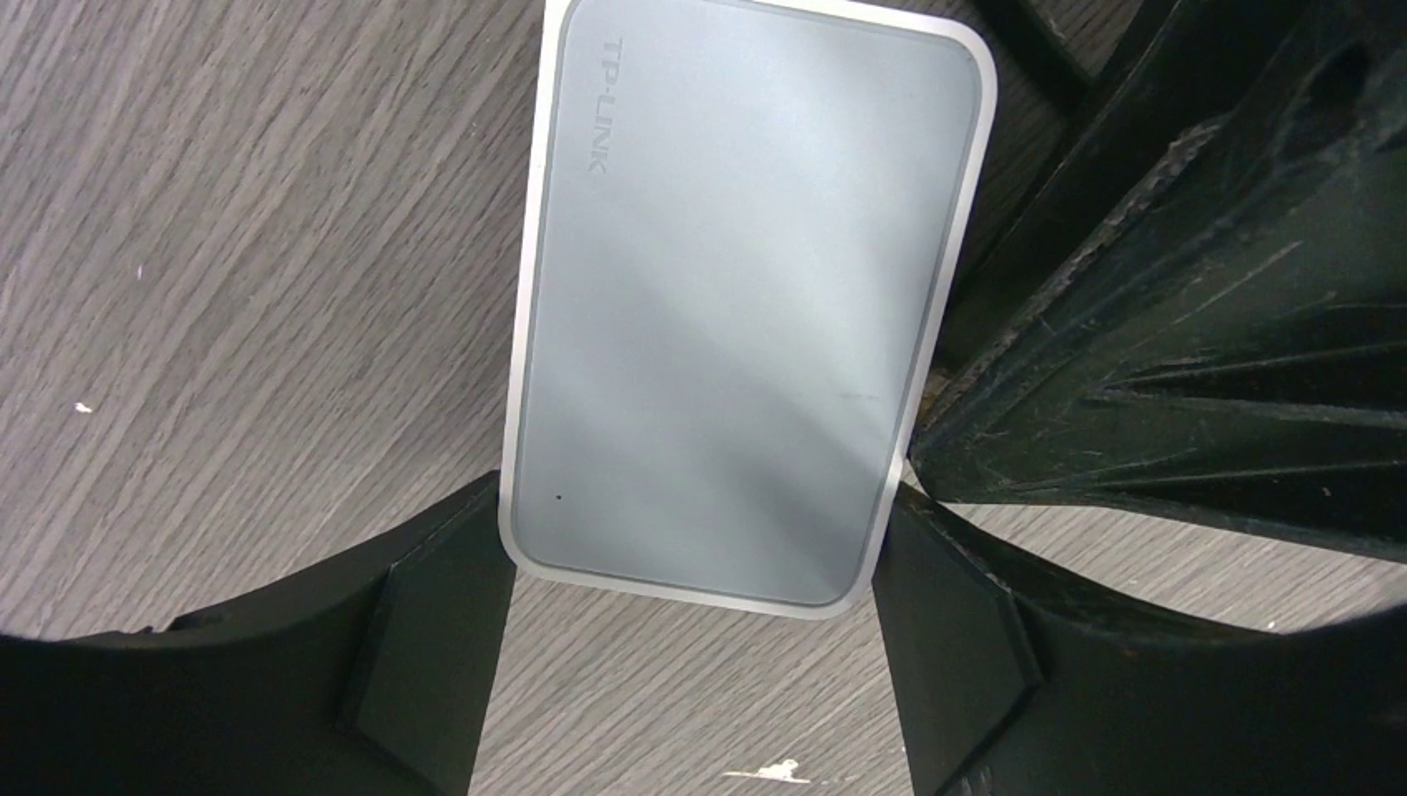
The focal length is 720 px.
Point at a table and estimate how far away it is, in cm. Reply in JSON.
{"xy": [216, 249], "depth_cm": 14.0}
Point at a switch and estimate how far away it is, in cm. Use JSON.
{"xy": [739, 299], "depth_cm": 11.6}
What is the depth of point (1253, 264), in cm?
7.6
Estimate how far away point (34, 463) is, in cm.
15.9
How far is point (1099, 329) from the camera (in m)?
0.088
